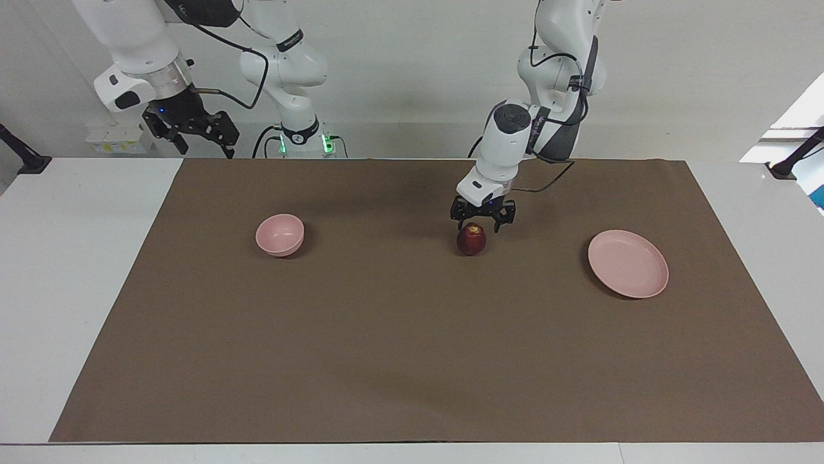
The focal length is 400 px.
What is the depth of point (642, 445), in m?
0.781
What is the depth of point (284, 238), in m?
1.056
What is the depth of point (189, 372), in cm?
85.0
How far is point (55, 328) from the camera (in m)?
0.900
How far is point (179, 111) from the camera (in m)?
0.627
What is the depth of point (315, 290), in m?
0.970
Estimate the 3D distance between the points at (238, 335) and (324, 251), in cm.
28.6
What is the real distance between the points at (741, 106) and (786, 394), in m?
1.564
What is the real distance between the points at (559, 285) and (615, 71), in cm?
121.8
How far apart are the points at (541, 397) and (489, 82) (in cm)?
136.6
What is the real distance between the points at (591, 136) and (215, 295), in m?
1.855
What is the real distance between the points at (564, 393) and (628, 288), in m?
0.324
